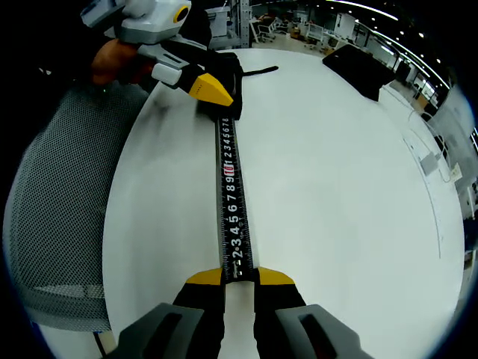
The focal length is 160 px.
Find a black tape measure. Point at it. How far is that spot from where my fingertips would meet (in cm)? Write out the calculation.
Where the fingertips would meet: pixel (244, 262), depth ≈ 12.5 cm
Black tape measure: pixel (237, 267), depth ≈ 10.5 cm
Ahead = object depth − fingertip depth = 10.5 − 12.5 = -2.0 cm
Right of the fingertips ≈ -0.6 cm
Down from the fingertips ≈ -0.6 cm
Straight-line distance = √(ahead² + right² + down²) = √((-2.0)² + (-0.6)² + (-0.6)²) = 2.2 cm
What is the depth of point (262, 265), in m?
0.128
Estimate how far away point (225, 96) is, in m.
0.151
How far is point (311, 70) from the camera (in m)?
0.291
